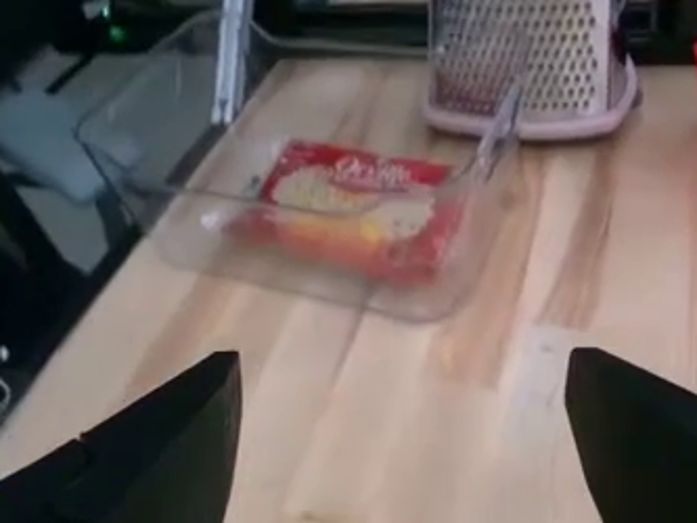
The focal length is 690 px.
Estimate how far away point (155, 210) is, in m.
0.43
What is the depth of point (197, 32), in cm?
56.1
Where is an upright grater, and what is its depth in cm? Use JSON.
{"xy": [532, 9], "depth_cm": 44.6}
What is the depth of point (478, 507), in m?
0.32
